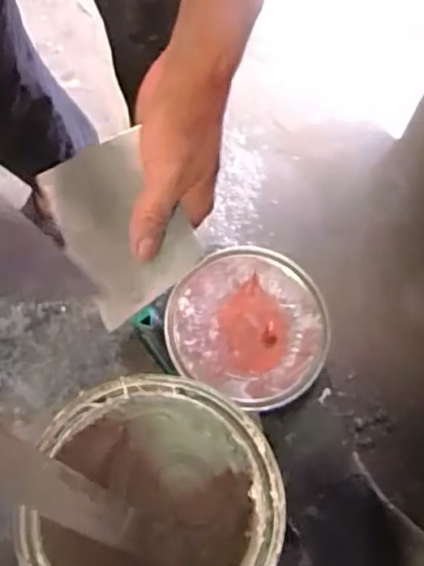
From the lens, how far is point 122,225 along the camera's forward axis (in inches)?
16.82

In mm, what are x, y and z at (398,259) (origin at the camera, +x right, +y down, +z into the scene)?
(329, -41, 1105)

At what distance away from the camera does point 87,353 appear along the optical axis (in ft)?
1.97

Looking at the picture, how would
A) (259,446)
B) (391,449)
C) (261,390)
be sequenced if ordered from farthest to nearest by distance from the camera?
1. (391,449)
2. (261,390)
3. (259,446)

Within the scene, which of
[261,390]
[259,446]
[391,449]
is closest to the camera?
[259,446]

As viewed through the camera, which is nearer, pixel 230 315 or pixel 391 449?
pixel 230 315

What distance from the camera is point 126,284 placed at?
426 millimetres

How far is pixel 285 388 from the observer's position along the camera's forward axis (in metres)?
0.58

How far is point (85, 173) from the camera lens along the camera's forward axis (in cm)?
43.5

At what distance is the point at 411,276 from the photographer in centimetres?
109.5

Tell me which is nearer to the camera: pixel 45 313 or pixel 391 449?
pixel 45 313

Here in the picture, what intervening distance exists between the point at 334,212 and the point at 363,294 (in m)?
0.16

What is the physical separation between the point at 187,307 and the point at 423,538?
273 millimetres

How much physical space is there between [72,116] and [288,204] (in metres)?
0.42

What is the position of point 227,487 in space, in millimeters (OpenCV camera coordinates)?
(14, 182, 554)

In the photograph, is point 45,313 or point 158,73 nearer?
point 158,73

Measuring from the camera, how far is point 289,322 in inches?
23.55

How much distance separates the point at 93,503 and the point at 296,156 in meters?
0.84

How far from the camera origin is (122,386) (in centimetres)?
40.8

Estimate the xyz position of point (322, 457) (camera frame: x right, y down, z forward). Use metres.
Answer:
(0.102, 0.161, 0.576)

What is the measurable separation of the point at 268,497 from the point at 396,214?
83.4 centimetres

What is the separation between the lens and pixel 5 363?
1.928 ft

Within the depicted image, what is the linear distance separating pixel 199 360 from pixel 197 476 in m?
0.10
